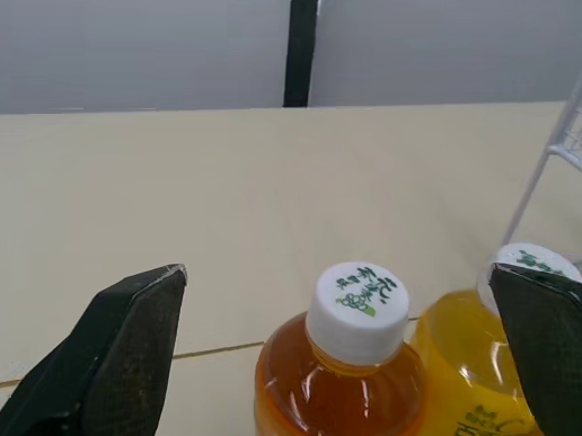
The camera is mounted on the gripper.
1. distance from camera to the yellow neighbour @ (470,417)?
0.149 meters
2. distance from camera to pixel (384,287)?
0.133 meters
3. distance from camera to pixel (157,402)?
0.080 meters
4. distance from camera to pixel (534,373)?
0.082 meters
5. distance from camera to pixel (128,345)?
0.069 meters
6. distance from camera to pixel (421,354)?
0.165 meters
